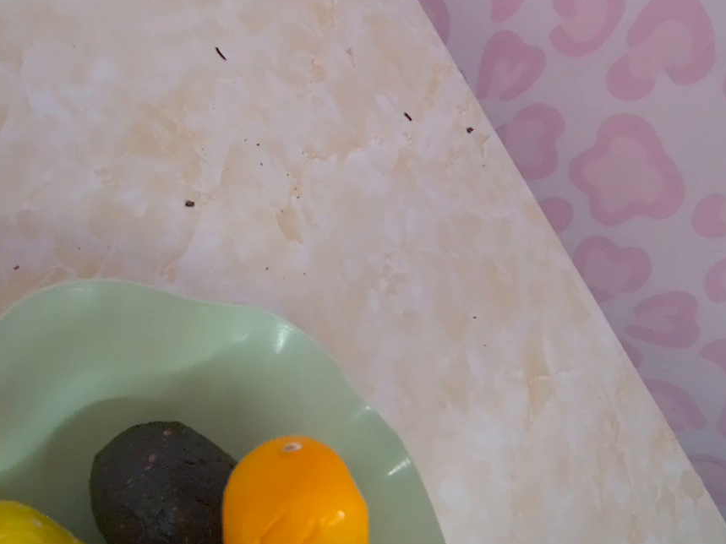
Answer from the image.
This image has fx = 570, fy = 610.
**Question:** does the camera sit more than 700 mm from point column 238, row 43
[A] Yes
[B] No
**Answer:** B

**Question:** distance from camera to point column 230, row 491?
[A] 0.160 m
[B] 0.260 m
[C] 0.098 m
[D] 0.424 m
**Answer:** A

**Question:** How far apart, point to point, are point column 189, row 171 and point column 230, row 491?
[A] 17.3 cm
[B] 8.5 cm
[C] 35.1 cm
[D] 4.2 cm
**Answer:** A

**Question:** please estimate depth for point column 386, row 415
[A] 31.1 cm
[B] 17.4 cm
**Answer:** A

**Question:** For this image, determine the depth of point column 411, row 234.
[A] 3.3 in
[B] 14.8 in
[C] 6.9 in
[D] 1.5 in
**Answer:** B

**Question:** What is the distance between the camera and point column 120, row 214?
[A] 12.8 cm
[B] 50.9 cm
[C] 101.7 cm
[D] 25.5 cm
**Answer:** D

